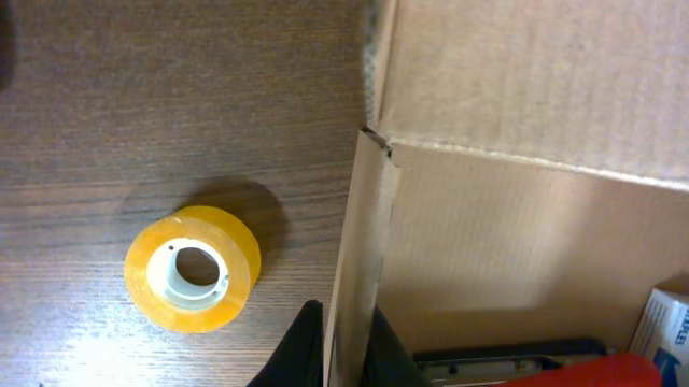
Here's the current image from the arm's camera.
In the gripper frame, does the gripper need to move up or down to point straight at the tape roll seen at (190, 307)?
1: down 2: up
1
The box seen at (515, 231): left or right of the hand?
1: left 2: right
2
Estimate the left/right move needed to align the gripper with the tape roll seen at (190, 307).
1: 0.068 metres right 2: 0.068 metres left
2
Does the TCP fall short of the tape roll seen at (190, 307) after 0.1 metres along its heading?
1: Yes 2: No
2
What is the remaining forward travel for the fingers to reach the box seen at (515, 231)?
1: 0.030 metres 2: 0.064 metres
2
